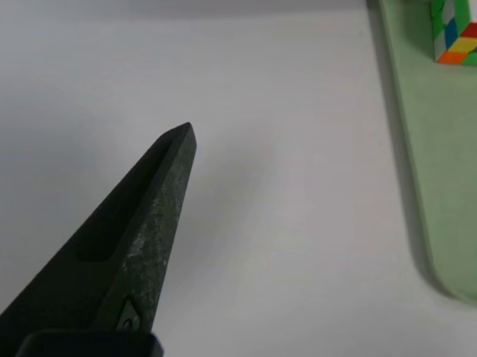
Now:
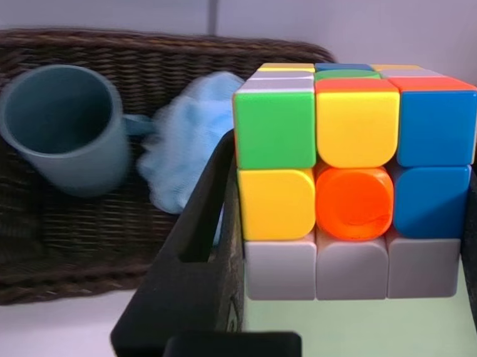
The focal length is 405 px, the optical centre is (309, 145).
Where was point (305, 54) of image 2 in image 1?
out of view
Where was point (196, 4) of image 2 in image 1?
out of view
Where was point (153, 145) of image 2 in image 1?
out of view
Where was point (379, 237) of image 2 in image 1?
moved
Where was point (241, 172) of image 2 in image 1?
moved
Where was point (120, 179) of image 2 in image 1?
out of view
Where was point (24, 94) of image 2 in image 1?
out of view
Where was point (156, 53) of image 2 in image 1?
out of view
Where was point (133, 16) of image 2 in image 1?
out of view
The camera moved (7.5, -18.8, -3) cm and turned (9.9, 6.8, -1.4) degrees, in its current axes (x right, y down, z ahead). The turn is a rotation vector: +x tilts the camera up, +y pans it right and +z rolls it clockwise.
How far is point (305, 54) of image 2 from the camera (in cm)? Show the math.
Match in image 1: out of view, so can't triangulate
Depth ≈ 37.1 cm
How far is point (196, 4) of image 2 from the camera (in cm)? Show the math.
Match in image 1: out of view, so can't triangulate
Depth ≈ 32.1 cm
